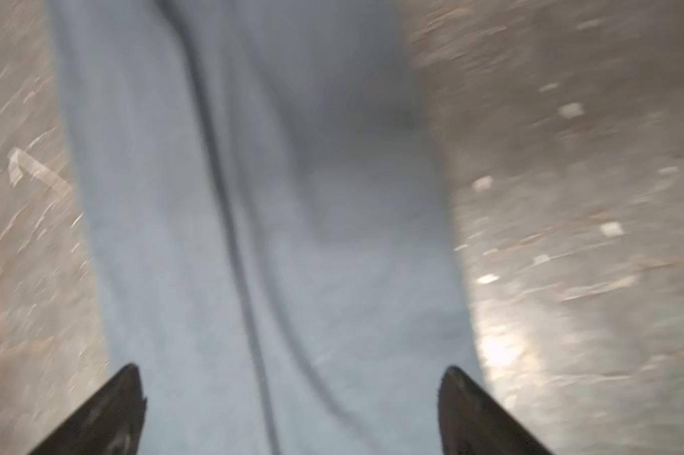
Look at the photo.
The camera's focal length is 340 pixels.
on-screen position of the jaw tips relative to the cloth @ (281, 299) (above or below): Below.
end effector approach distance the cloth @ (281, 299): 10.0 cm.
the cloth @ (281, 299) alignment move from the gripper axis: Left by 0.6 cm, down by 6.9 cm.
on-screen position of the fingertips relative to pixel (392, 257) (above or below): Below.
